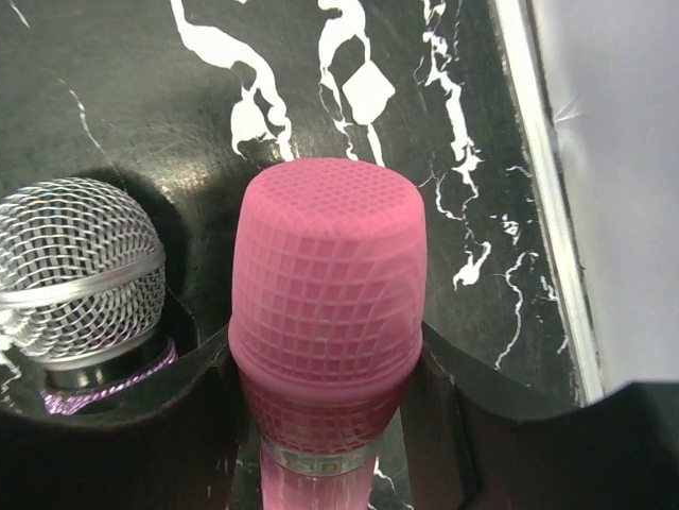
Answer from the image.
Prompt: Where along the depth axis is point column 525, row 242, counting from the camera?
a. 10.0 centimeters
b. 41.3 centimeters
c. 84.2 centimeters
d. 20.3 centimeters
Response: d

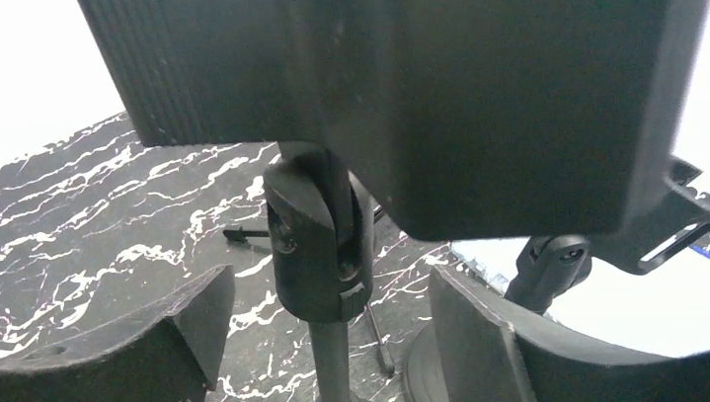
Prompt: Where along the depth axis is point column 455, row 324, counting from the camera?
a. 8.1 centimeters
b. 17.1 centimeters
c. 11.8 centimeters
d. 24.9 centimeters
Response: c

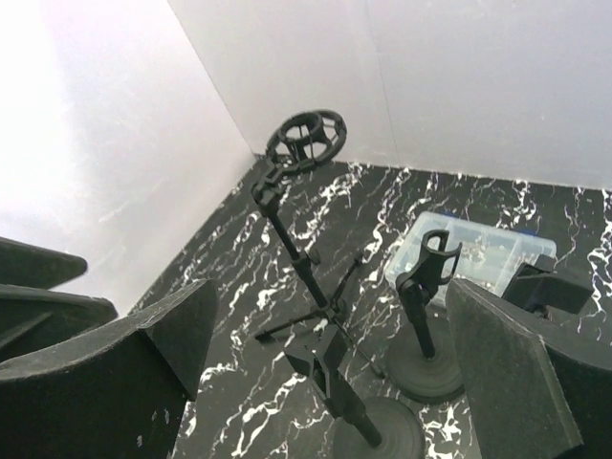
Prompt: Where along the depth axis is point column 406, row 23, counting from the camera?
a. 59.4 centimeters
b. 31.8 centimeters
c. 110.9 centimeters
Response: a

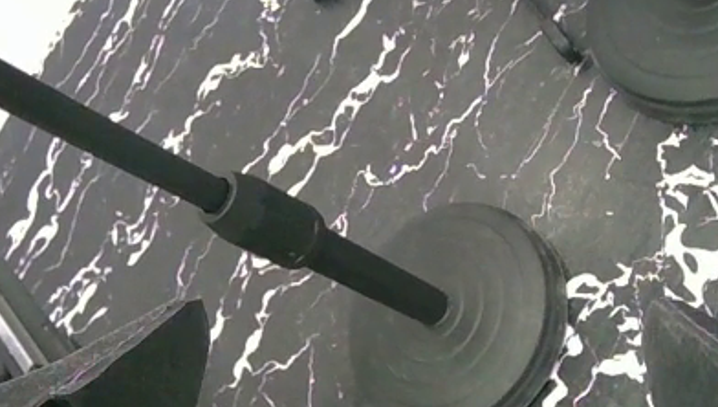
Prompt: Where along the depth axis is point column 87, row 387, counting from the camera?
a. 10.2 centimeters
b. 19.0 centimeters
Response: a

